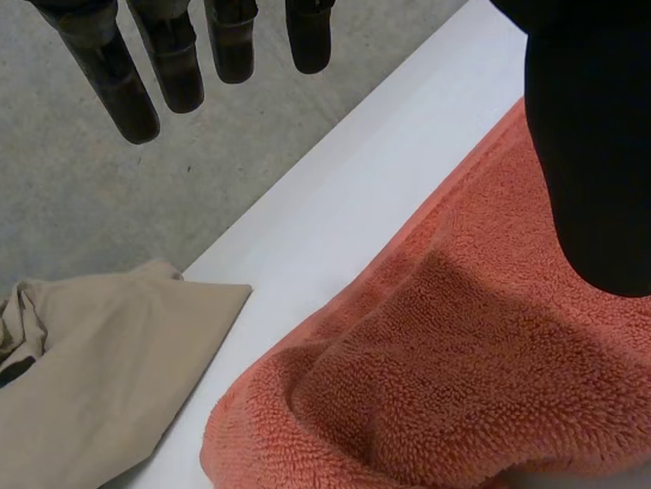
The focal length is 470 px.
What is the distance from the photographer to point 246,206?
0.695 m

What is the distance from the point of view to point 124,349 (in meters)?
0.368

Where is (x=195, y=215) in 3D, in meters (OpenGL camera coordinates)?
(-0.187, 0.041, -0.673)

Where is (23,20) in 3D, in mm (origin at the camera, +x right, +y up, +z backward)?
(-362, 268, -556)

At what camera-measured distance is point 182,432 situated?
32.3 centimetres

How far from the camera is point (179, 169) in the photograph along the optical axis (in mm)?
652

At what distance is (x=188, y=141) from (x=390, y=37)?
342 millimetres

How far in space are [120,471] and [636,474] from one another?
11.63 inches

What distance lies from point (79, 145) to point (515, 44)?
52.9cm

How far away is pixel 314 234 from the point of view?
1.419 feet

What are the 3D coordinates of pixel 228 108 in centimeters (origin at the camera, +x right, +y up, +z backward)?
(-13.6, 19.1, -65.7)

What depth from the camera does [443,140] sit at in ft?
1.295

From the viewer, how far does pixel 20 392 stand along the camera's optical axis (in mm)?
309

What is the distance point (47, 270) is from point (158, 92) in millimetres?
281

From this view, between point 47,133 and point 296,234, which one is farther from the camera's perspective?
point 47,133

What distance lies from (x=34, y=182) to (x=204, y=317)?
0.368m

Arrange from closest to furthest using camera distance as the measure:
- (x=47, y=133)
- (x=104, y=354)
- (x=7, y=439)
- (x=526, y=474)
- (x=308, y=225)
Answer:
(x=526, y=474)
(x=7, y=439)
(x=104, y=354)
(x=308, y=225)
(x=47, y=133)

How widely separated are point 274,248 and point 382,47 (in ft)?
1.337

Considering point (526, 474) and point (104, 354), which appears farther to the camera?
point (104, 354)

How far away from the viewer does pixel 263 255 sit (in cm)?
48.5

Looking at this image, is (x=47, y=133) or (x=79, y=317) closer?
(x=79, y=317)

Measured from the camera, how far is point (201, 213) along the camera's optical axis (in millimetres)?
676

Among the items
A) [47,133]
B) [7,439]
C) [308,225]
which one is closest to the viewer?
[7,439]
